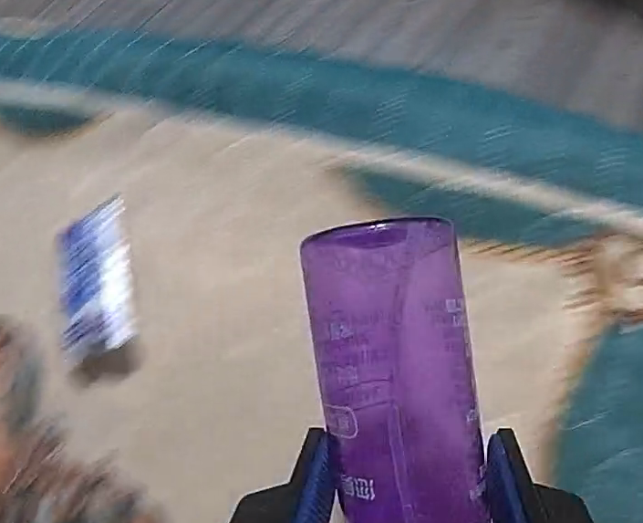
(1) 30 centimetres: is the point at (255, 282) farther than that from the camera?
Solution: No.
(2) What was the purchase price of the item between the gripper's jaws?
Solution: The photograph does not show what the item cost, so I cannot tell.
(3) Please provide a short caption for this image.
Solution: Gripper at a translucent purple container
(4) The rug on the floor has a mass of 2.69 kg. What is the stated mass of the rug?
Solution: 2.69 kg
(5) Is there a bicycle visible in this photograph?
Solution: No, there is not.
